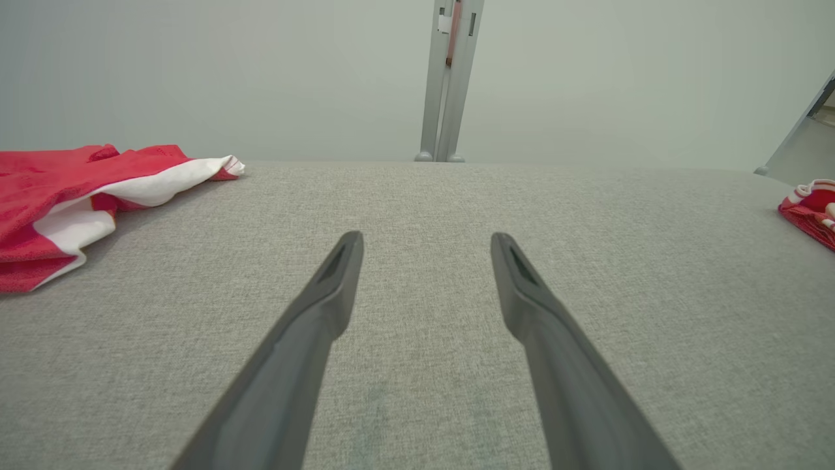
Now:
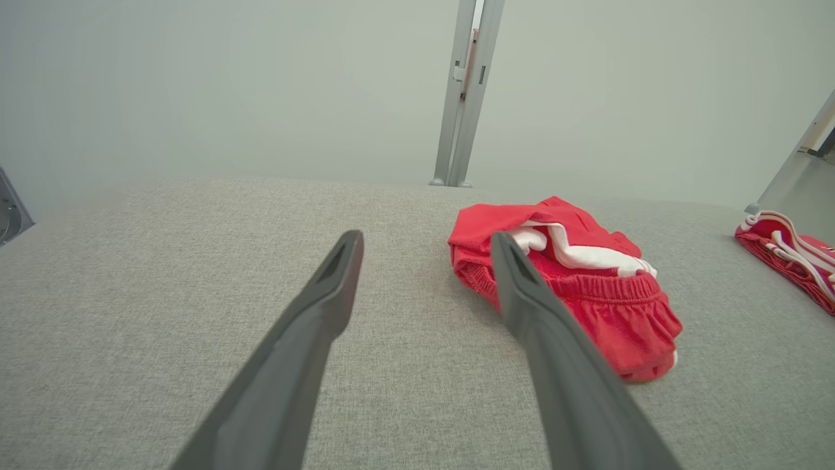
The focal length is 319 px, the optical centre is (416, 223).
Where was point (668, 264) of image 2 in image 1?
[722, 253]
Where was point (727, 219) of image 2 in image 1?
[761, 188]
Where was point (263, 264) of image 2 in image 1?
[175, 293]
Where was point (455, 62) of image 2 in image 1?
[440, 10]
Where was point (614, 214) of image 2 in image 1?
[641, 189]
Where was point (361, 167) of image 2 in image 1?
[335, 143]
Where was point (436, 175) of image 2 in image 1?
[422, 148]
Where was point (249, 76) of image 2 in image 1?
[188, 36]
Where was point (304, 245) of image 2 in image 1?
[239, 257]
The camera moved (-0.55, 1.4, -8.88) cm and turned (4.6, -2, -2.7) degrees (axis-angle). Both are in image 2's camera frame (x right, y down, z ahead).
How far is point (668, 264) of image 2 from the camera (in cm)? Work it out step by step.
Same point in image 1: (722, 253)
Lens distortion: too large to triangulate
Depth ~ 34.2 cm
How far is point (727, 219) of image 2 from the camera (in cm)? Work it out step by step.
Same point in image 1: (761, 188)
Lens distortion: too large to triangulate
Depth ~ 49.1 cm
